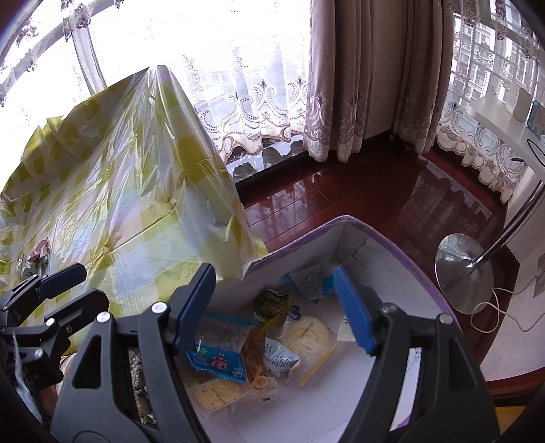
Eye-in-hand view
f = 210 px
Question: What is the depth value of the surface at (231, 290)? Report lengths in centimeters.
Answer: I'd estimate 23.5 cm.

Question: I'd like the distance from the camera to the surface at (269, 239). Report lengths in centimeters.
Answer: Somewhere near 96.1 cm.

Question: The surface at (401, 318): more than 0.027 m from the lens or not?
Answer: yes

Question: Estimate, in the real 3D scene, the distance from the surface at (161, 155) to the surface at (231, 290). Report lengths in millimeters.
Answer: 206 mm or so.

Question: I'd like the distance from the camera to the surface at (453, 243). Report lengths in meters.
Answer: About 0.834 m.

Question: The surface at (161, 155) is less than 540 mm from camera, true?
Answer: yes

